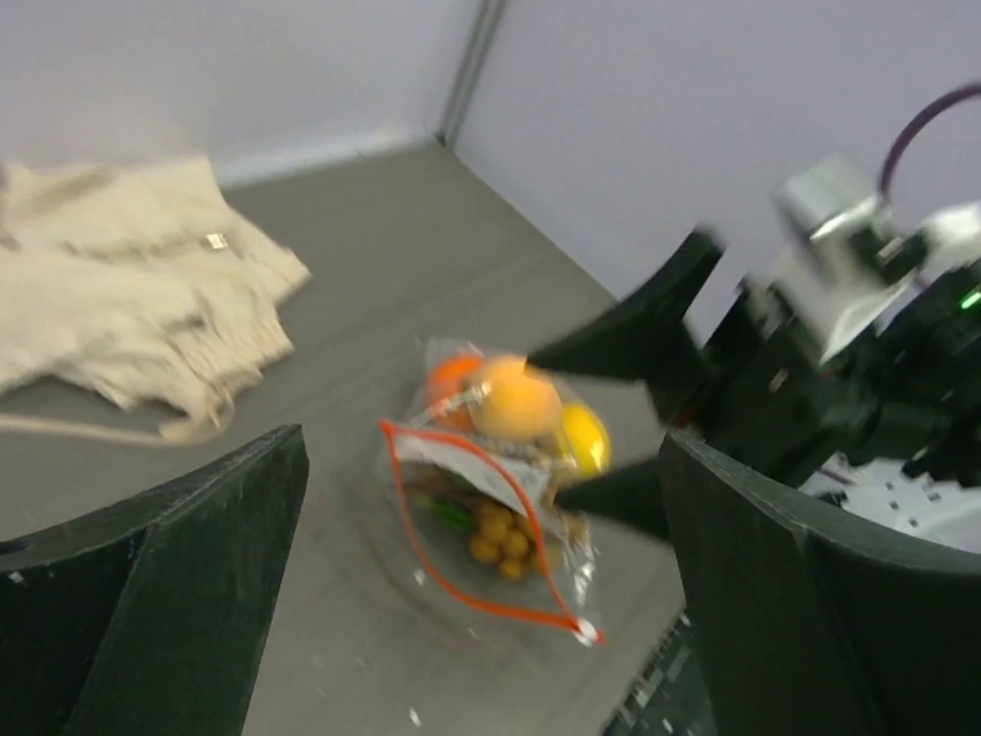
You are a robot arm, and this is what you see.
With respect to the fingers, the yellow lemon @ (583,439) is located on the right.
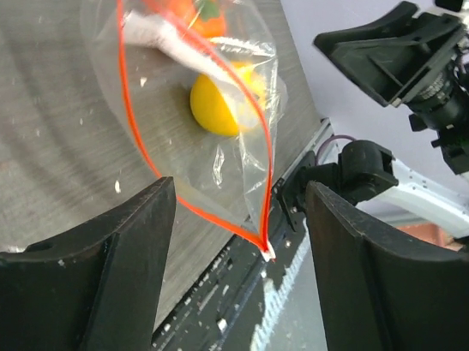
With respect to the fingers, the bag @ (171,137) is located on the left.
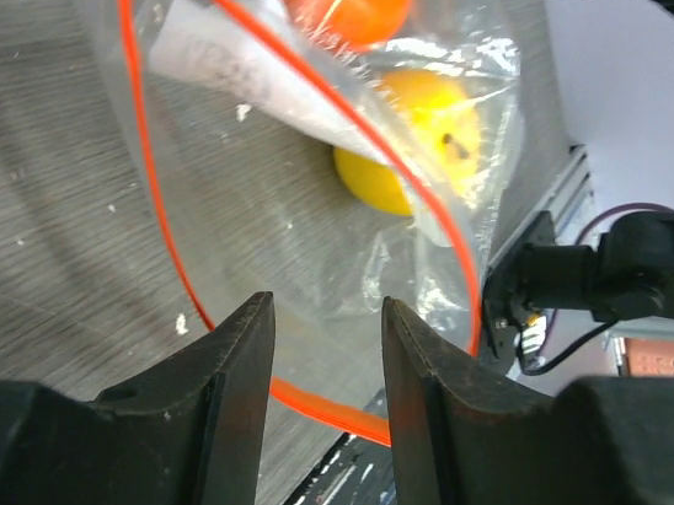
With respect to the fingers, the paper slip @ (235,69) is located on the left.
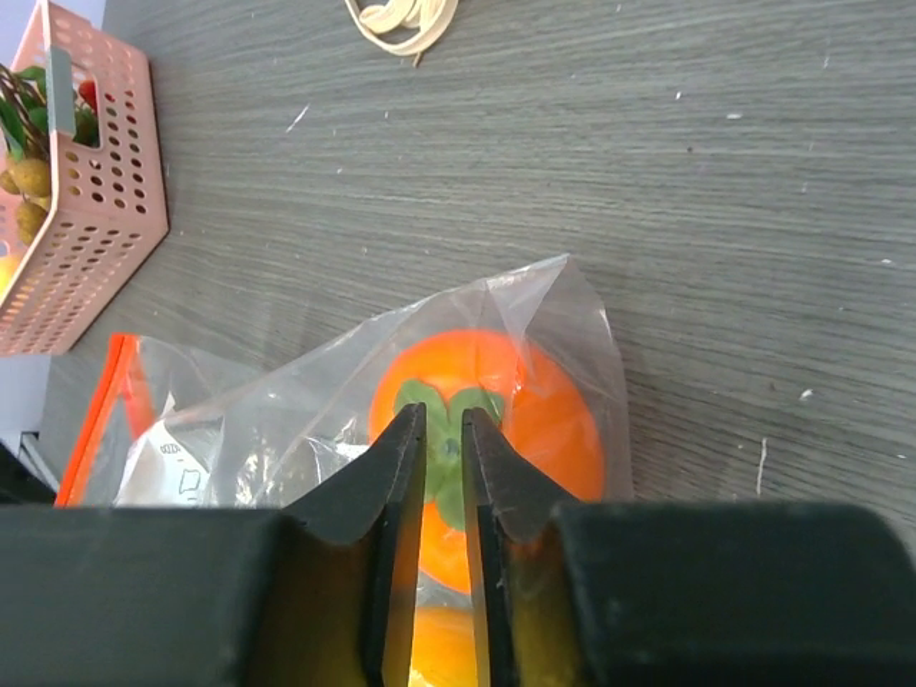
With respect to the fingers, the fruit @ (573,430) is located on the right.
